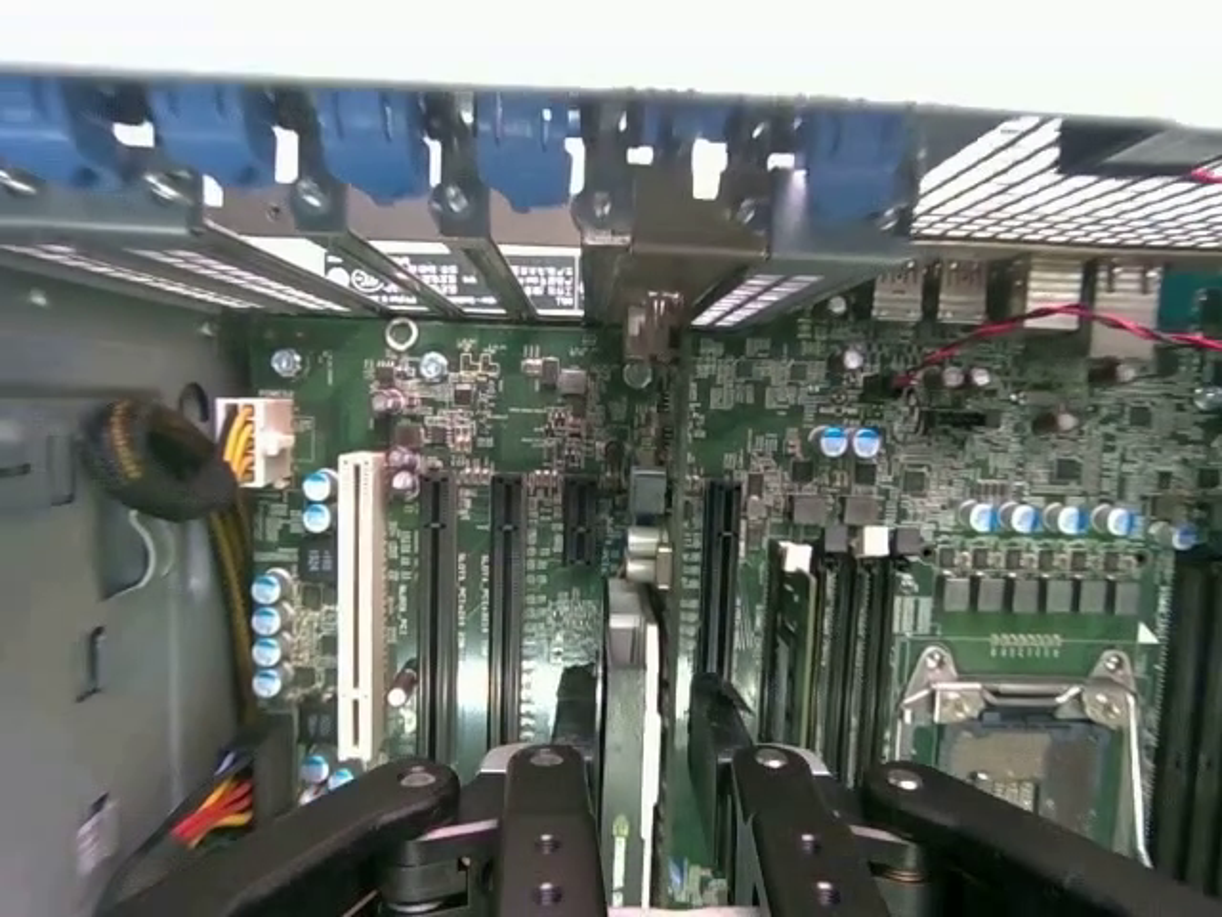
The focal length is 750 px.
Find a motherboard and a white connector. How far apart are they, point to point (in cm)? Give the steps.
Motherboard: at (919, 553), depth ≈ 20.6 cm
White connector: at (363, 469), depth ≈ 20.5 cm
Difference across the image ≈ 15.4 cm
Depth difference = 20.6 - 20.5 = 0.1 cm
Total distance = √(difference across the image² + depth difference²) = √(15.4² + 0.1²) = 15.4 cm
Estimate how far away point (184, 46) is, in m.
0.06
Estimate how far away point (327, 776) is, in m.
0.22
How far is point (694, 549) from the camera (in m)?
0.22
